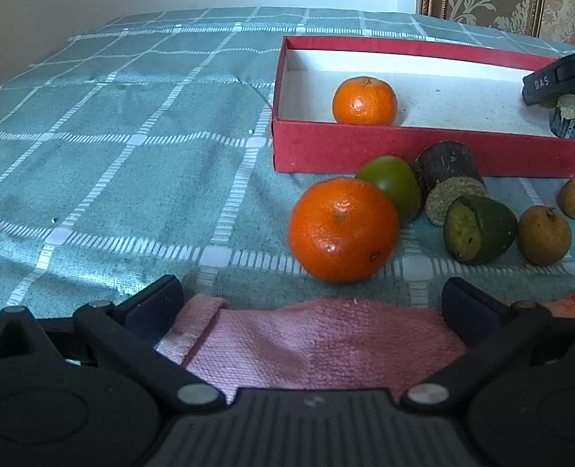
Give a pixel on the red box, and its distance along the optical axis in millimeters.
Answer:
[395, 140], 202 millimeters

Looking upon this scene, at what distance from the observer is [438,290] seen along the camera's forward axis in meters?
0.16

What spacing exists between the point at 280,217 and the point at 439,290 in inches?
3.35

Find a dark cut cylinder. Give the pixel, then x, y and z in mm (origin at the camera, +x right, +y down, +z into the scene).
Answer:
[448,181], at (75, -23, 172)

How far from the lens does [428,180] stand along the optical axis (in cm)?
18.1

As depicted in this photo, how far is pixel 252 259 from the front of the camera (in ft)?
0.57

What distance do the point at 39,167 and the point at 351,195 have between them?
0.22 meters

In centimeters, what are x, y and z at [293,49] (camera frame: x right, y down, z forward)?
(0.4, -17.1, 33.9)

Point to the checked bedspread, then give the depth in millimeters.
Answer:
(87, 147), 253 millimeters

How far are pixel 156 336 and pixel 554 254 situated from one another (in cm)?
17.2

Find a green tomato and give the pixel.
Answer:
(389, 181)

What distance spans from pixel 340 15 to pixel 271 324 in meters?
0.57

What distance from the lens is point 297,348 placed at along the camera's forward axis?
12.2cm

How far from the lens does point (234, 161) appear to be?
23.4 cm

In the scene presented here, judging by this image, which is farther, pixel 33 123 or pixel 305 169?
pixel 33 123

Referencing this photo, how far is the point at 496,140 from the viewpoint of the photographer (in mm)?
198

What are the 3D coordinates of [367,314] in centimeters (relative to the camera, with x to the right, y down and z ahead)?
(2.7, 2.9, 13.3)

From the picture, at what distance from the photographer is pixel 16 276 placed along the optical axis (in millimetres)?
162

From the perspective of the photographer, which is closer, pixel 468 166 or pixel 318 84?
pixel 468 166

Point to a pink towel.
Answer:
(324, 337)

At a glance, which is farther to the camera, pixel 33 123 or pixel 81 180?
pixel 33 123

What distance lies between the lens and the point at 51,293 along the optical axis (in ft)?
0.51
